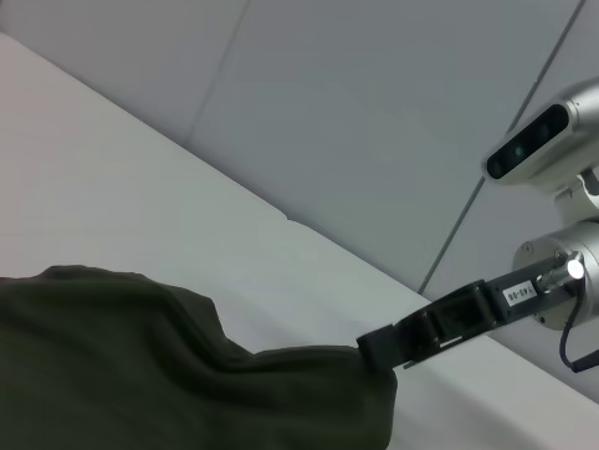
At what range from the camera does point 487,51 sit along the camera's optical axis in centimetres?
85.9

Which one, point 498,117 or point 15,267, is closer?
point 15,267

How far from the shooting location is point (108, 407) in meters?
0.400

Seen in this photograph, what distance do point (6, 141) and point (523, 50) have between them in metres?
0.550

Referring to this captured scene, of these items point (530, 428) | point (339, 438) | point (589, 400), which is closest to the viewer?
point (339, 438)

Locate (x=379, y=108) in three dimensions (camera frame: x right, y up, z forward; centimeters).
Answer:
(9.6, 14.0, 91.4)

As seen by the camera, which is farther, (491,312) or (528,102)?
(528,102)

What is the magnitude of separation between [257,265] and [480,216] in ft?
0.960

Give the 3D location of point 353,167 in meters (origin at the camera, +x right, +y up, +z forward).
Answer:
(0.067, 0.071, 0.933)

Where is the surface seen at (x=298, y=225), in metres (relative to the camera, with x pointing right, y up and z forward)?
(-0.001, -0.001, 0.937)

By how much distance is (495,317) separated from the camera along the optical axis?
0.453 meters

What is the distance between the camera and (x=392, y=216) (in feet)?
3.011

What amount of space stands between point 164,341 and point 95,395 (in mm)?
62

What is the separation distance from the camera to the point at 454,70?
875 mm

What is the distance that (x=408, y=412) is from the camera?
577mm

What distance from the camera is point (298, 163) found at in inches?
37.86

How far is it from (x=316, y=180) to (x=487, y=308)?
0.519m

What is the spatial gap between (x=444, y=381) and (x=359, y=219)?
0.304 meters

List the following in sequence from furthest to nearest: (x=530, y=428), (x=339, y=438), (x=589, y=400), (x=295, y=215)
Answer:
1. (x=295, y=215)
2. (x=589, y=400)
3. (x=530, y=428)
4. (x=339, y=438)

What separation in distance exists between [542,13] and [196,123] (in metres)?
0.451

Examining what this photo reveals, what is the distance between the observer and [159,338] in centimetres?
45.5

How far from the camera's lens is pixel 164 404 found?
422mm
